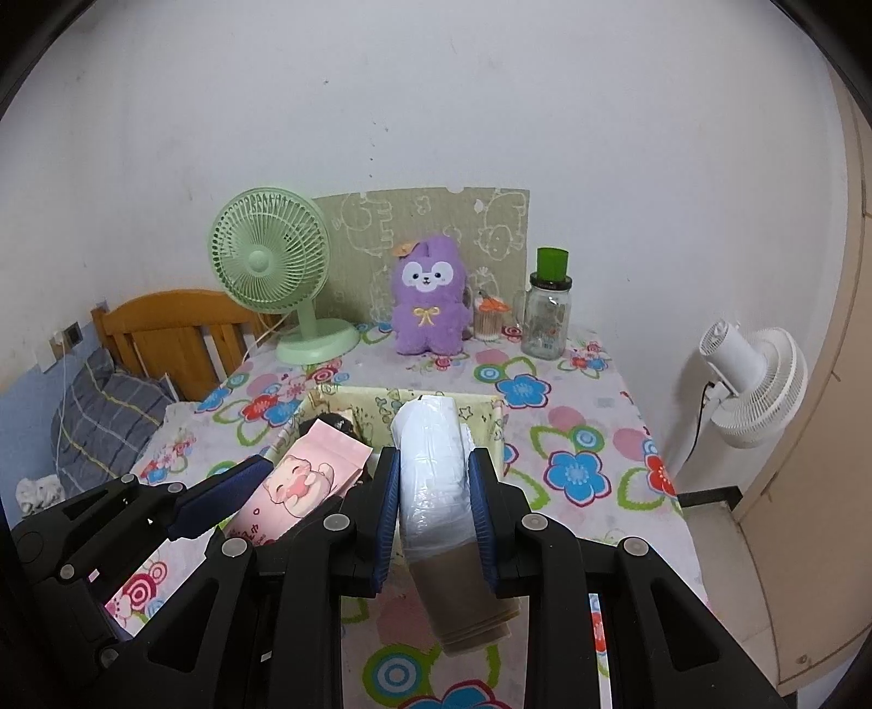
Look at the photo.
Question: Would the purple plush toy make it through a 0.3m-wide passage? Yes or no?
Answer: yes

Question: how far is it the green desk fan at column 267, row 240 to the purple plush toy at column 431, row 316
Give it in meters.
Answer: 0.295m

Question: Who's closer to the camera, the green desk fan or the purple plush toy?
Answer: the green desk fan

